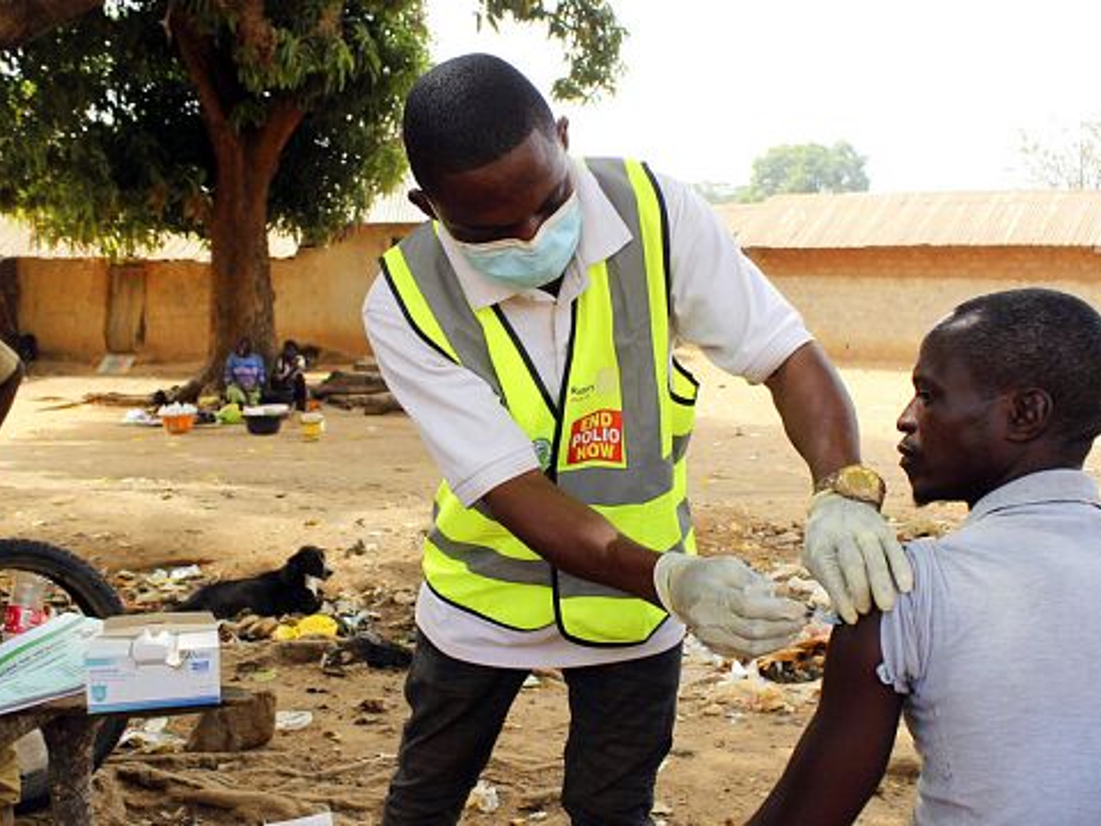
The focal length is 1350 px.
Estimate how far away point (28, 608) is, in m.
3.639
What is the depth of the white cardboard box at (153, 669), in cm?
227.9
